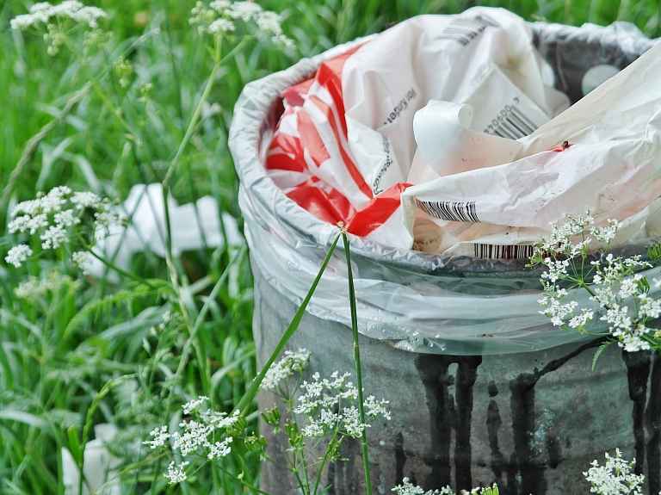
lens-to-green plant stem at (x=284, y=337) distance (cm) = 67.4
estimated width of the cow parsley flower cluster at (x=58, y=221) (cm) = 7.5
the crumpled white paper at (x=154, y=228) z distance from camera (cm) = 120.0
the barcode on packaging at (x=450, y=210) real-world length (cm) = 3.8
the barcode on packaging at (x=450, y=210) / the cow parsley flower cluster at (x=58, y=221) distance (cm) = 27.7
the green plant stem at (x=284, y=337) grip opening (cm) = 0.4
